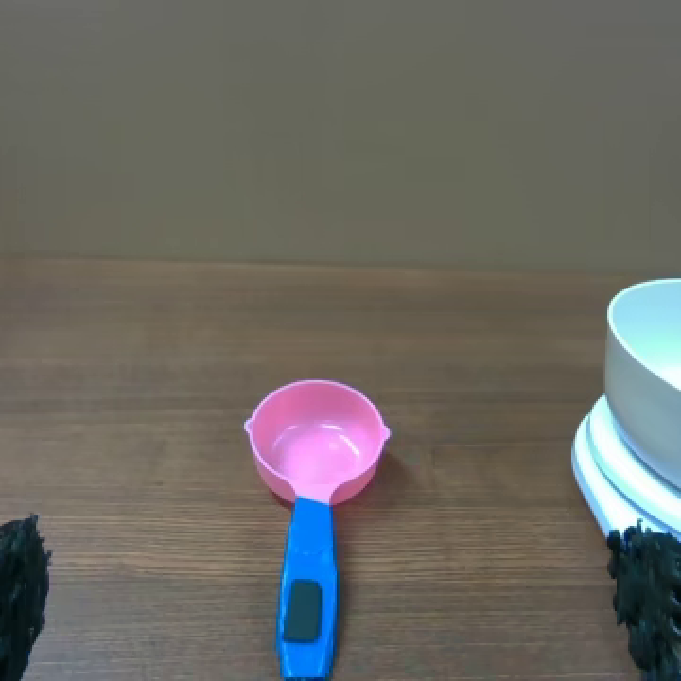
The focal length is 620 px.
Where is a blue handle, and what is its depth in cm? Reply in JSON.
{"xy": [309, 570], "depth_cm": 27.4}
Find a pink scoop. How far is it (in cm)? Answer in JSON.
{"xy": [316, 428], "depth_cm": 36.9}
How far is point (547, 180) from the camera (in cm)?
59.0
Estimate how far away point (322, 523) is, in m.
0.293
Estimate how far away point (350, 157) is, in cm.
57.4
